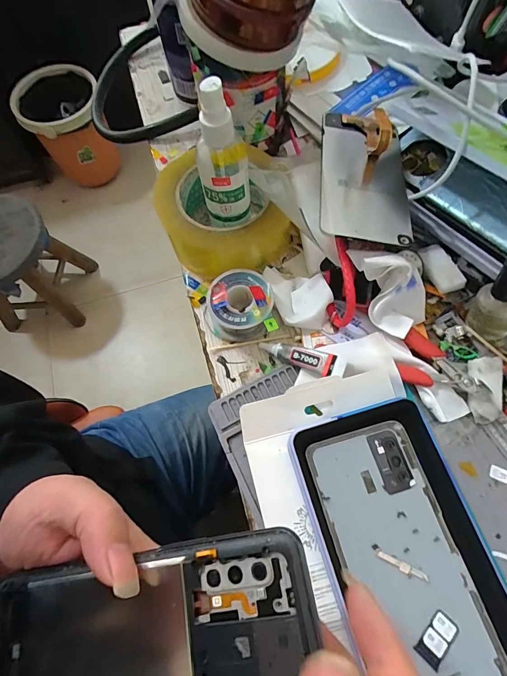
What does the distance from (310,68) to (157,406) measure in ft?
1.553

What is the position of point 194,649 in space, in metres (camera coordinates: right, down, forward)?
(-0.024, 0.127, 0.147)

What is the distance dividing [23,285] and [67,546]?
1.031 meters

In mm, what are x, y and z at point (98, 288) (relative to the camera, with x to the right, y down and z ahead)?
(-518, -164, 1205)

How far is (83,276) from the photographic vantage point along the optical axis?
122.8 centimetres

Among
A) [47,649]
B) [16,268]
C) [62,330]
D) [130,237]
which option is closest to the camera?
[47,649]

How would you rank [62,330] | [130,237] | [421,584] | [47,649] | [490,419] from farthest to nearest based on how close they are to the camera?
[130,237], [62,330], [490,419], [421,584], [47,649]

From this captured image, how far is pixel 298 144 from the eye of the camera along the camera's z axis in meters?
0.380

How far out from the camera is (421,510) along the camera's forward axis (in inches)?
9.37

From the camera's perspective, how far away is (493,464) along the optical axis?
0.262 metres

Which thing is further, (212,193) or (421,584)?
(212,193)

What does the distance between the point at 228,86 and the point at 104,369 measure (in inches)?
40.05

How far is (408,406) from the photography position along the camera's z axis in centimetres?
26.0

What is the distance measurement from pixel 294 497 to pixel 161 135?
1.309ft

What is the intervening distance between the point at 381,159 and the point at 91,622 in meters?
0.419

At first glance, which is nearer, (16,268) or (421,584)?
(421,584)

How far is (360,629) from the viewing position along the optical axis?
0.459 ft

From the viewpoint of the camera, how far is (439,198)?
305mm

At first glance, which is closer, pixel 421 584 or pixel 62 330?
pixel 421 584

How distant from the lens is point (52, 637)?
6.49 inches

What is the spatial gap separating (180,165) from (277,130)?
0.342 feet

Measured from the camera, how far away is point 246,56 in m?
0.276

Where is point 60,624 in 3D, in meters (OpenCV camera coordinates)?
(-0.089, 0.133, 0.167)
